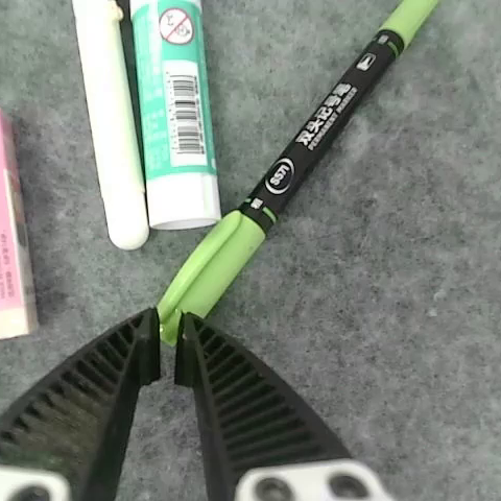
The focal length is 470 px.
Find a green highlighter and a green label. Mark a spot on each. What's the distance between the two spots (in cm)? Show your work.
Green highlighter: pixel (224, 251), depth ~ 13.0 cm
Green label: pixel (176, 120), depth ~ 12.7 cm
Gap in the image plane ~ 3.7 cm
Depth gap = 13.0 - 12.7 = 0.3 cm
Total distance = sqrt(gap in the image plane**2 + depth gap**2) = sqrt(3.7**2 + 0.3**2) = 3.7 cm
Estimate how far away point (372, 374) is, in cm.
14.5
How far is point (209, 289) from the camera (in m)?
0.130
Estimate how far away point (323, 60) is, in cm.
14.9
